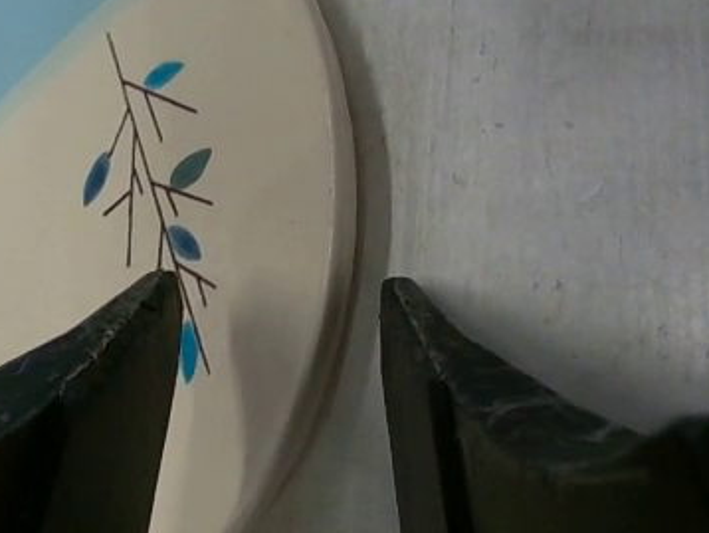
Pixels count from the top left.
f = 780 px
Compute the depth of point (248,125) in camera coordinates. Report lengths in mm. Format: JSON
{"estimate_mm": 175}

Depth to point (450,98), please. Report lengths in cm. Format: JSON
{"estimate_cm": 15.2}

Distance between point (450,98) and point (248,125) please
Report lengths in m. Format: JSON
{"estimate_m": 0.049}

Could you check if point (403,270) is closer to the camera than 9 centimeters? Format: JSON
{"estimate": false}

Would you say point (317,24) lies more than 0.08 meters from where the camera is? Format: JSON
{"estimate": true}

